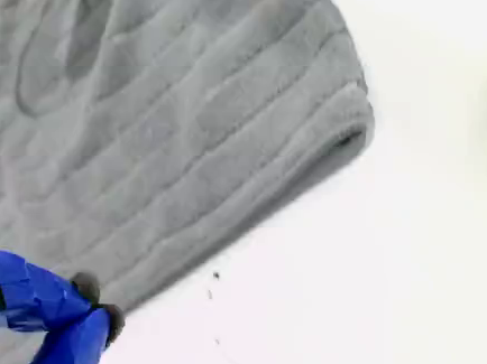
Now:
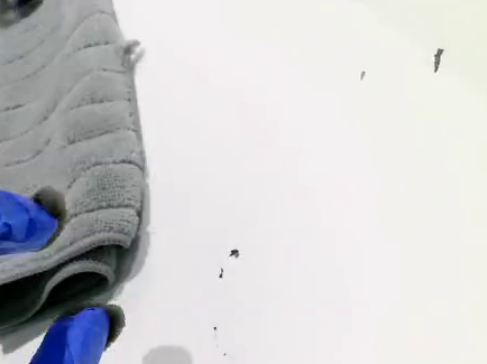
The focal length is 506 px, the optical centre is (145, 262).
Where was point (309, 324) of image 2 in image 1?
[283, 315]
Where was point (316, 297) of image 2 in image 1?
[283, 292]
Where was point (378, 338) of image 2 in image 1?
[338, 315]
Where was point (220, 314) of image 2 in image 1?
[211, 323]
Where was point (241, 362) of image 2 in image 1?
[240, 358]
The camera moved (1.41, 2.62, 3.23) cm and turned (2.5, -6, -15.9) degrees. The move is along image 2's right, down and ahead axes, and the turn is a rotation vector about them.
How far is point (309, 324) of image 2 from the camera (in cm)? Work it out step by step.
Same point in image 1: (283, 315)
Lens distortion: small
Without the rotation = (283, 315) rotated by (-2.5, 6, 15.9) degrees = (318, 384)
Disparity in y = 384 − 324 = 60 px
Pixels from centre = 384 − 262 = 122 px
Depth = (focal length × move down − pixels from centre × move ahead) / disparity = (506 × 2.62 − 122 × 3.23) / 60 = (1325.72 − 394.06) / 60 = 931.66 / 60 = 15.5 cm
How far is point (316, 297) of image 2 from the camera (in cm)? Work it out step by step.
Same point in image 1: (283, 292)
Lens distortion: small
Without the rotation = (283, 292) rotated by (-2.5, 6, 15.9) degrees = (325, 361)
Disparity in y = 361 − 297 = 64 px
Pixels from centre = 361 − 262 = 99 px
Depth = (focal length × move down − pixels from centre × move ahead) / disparity = (506 × 2.62 − 99 × 3.23) / 64 = (1325.72 − 319.77) / 64 = 1005.95 / 64 = 15.7 cm
